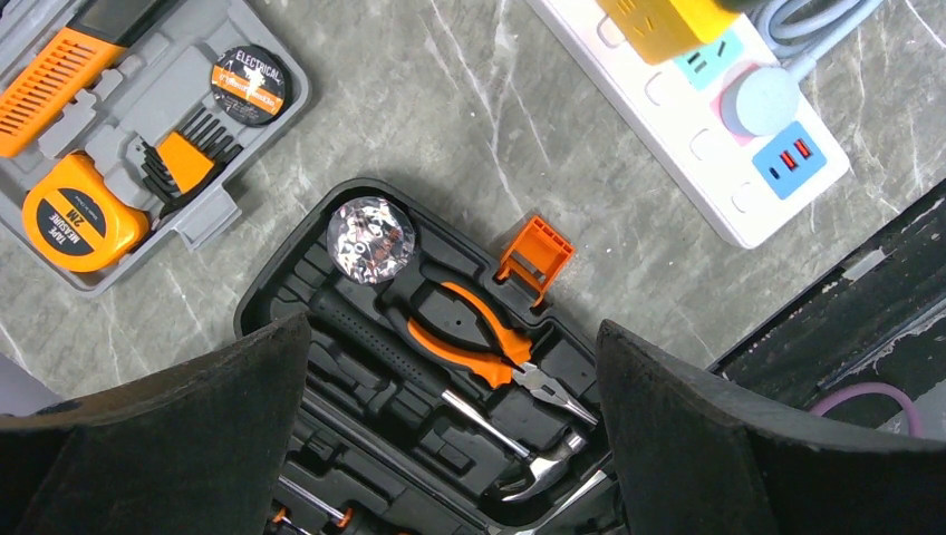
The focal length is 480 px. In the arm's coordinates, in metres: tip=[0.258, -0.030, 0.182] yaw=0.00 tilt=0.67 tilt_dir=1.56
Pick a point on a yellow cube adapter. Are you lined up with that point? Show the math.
Yellow cube adapter: pixel (668, 27)
Where the gripper would land if lowered vertically: (460, 249)
Error right in the image ≈ 0.094 m
Error up in the image ≈ 0.112 m
Image right, in the arm's axes = (cos(yaw), sin(yaw)) = (cos(0.00), sin(0.00)) = (1.000, 0.000)
Image up, in the arm's axes = (-sin(yaw), cos(yaw)) = (0.000, 1.000)
Move = error right · image right + error up · image up = 0.094 · (1.000, 0.000) + 0.112 · (0.000, 1.000) = (0.094, 0.112) m
Goal = tip + move = (0.258, -0.030) + (0.094, 0.112) = (0.352, 0.082) m
Distance to move = √(0.094² + 0.112²) = 0.146 m
Lined up (within 0.02 m)? 0.146 ≥ 0.02, so no
